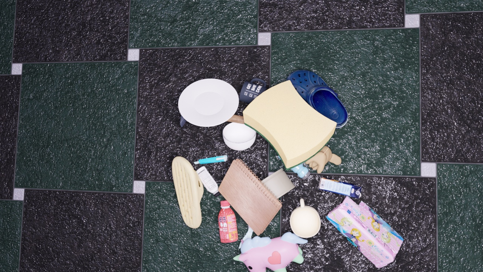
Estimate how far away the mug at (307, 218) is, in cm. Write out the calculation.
Edges: (302, 198), (302, 238)
Real size parallel to the image plane ≈ 12.9 cm
Size in the image = 238 − 198 = 40 px
Focal length ≈ 350 px
Depth = focal length × real size / size in the image = 350 × 12.9 / 40 = 112.9 cm
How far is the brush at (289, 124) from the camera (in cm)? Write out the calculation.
Edges: (263, 91), (318, 152)
Real size parallel to the image plane ≈ 25.9 cm
Size in the image = √((318 − 263)² + (152 − 91)²) = 82 px
Depth = focal length × real size / size in the image = 350 × 25.9 / 82 = 110.5 cm
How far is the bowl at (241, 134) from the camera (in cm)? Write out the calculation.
Edges: (222, 134), (256, 134)
Real size parallel to the image plane ≈ 11.7 cm
Size in the image = 256 − 222 = 34 px
Depth = focal length × real size / size in the image = 350 × 11.7 / 34 = 120.4 cm
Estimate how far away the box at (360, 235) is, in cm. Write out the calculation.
Edges: (338, 205), (394, 259)
Real size parallel to the image plane ≈ 25.3 cm
Size in the image = √((394 − 338)² + (259 − 205)²) = 78 px
Depth = focal length × real size / size in the image = 350 × 25.3 / 78 = 113.5 cm
